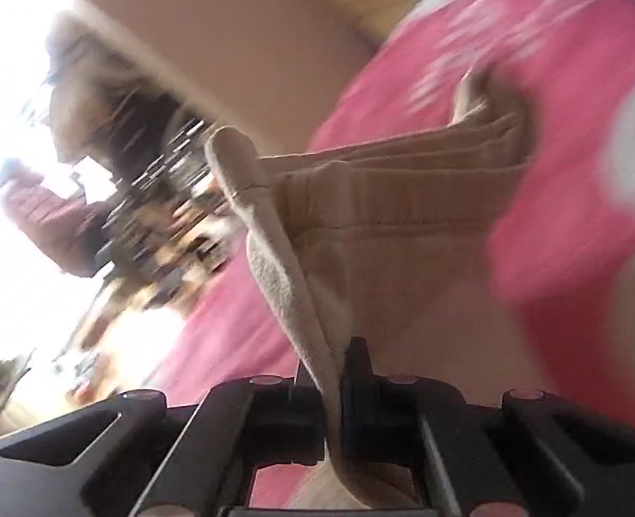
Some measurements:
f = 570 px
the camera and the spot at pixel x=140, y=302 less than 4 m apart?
yes
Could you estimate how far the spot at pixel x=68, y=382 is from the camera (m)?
approx. 2.654 m
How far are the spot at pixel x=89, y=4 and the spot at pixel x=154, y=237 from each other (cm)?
approx. 106.7 cm
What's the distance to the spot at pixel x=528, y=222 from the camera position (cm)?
approx. 24.8 cm
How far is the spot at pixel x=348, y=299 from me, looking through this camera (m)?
approx. 0.147 m
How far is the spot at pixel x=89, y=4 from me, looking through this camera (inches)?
approx. 45.9 in
